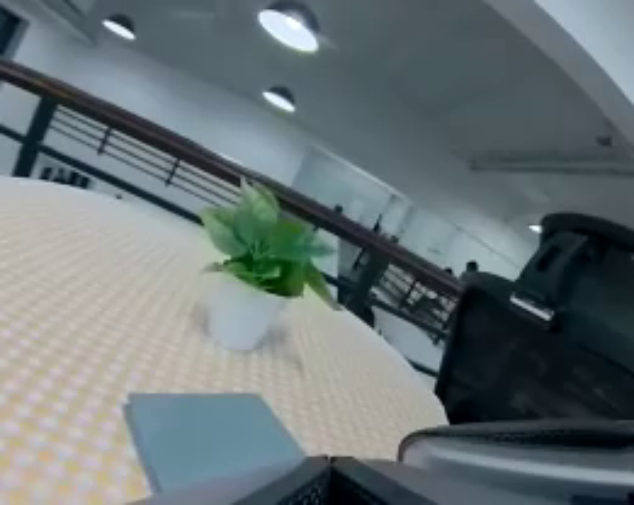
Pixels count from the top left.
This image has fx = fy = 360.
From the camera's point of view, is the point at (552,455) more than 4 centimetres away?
yes

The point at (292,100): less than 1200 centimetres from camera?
yes

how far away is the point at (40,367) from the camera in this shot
26.1 centimetres

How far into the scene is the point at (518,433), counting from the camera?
13.3 centimetres

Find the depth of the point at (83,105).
108.9 centimetres

